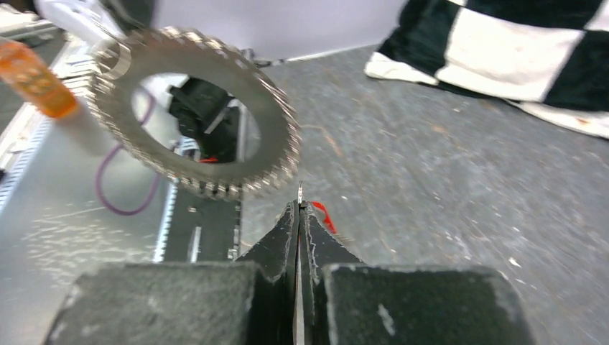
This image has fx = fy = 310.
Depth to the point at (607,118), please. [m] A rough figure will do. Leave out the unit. 0.45
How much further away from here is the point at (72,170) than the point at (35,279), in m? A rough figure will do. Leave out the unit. 0.13
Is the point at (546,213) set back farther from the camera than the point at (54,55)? No
